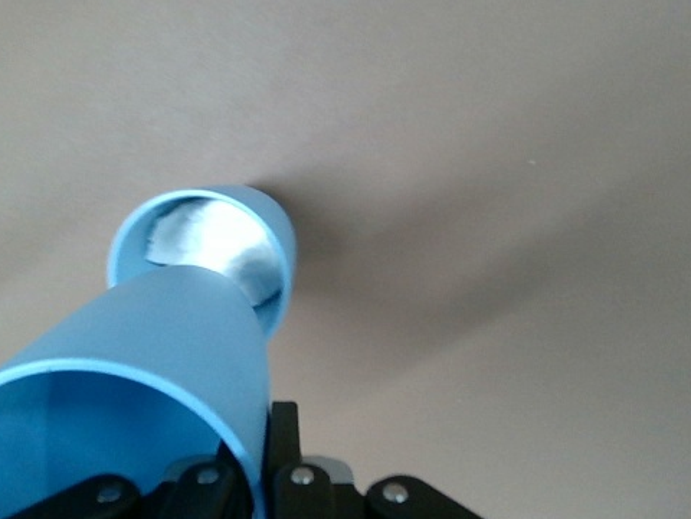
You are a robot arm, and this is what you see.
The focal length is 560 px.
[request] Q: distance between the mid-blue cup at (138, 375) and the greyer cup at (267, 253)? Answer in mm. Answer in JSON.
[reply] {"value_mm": 171}
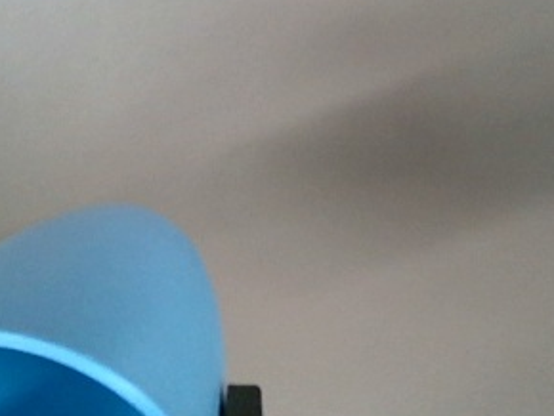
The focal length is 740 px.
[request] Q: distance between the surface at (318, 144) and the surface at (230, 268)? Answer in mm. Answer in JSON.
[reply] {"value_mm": 89}
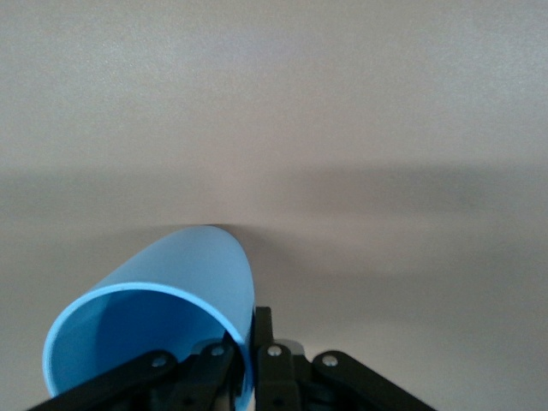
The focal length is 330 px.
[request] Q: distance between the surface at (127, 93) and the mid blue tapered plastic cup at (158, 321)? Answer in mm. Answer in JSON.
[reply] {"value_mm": 136}
